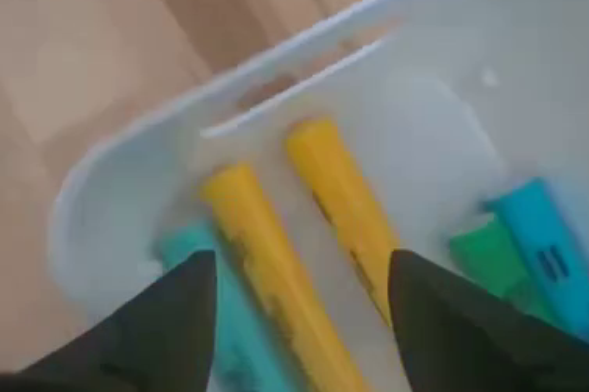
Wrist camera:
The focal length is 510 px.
between the yellow highlighter at 274,270 and the white bin at 500,74, the one farther from the fingertips is the white bin.
Toward the white bin at 500,74, the green highlighter at 483,245 must move in the image in this vertical direction: up.
Moving the green highlighter at 483,245 over to the yellow highlighter at 274,270 requires a horizontal shift in the frame to the left.
